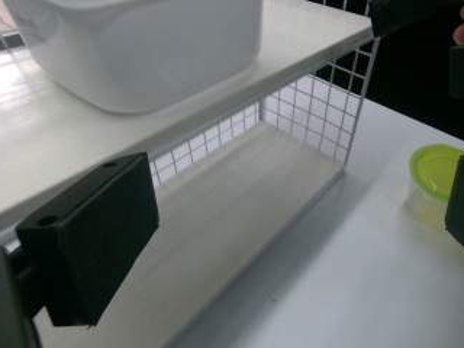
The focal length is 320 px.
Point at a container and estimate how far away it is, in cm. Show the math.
Location: (434, 160)
Edges: (418, 219), (445, 145)
Apparent size = √((445 − 418)² + (219 − 145)²) = 79 px
Physical size ≈ 9.5 cm
Distance = focal length × physical size / apparent size = 320 × 9.5 / 79 = 38.5 cm
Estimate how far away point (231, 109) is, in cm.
19.2
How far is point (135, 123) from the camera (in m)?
0.16
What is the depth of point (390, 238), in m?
0.36
